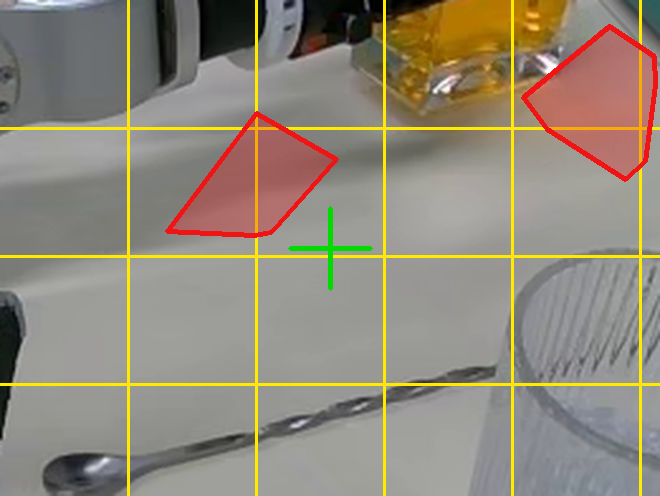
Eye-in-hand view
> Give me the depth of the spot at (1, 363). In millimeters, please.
approximately 88 mm
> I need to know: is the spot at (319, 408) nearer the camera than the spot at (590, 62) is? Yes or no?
yes
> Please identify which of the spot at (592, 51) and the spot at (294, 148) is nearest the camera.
the spot at (294, 148)
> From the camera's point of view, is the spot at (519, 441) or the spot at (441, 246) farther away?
the spot at (441, 246)
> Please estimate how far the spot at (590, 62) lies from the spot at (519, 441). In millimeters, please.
approximately 312 mm
